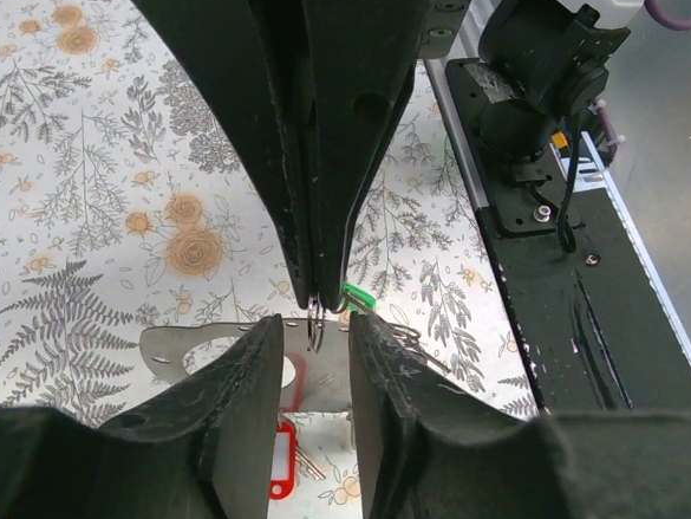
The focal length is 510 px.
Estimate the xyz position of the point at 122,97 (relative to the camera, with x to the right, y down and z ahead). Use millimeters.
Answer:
(-211, -153, 467)

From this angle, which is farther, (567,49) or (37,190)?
(37,190)

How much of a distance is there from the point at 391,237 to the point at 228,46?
0.34 m

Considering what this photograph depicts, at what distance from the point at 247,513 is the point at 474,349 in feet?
1.05

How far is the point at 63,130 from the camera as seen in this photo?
445mm

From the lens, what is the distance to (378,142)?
0.11 meters

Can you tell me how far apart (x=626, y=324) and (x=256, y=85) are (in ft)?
1.27

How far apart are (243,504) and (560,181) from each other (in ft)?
1.43

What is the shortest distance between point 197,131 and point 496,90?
258 mm

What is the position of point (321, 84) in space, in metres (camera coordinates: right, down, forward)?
(-0.005, -0.033, 0.096)

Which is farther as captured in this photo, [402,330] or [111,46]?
[111,46]

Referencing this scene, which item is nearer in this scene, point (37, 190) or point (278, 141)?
point (278, 141)

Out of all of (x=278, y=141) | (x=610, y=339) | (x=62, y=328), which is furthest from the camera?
(x=610, y=339)

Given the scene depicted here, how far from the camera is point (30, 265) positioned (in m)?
0.38

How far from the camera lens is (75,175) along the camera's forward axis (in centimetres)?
42.4

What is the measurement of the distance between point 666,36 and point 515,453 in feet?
2.21

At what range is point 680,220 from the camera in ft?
1.48

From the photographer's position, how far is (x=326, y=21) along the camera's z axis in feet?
0.27

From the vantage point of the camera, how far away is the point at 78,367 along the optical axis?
0.35 meters

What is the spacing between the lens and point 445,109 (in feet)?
1.61

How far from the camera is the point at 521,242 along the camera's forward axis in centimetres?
42.6

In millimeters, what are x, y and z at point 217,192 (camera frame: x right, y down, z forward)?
(-109, -57, 428)

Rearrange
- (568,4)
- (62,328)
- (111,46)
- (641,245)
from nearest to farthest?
(568,4)
(62,328)
(641,245)
(111,46)
